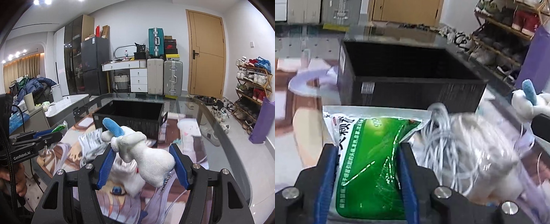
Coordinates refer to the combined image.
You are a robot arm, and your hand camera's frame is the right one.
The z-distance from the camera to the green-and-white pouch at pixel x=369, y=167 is 4 inches.
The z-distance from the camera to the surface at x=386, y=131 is 5 inches.
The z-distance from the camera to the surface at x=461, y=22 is 96 inches.
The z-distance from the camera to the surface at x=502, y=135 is 9 inches.
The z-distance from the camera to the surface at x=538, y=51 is 52 inches.
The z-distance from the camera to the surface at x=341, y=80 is 12 inches.
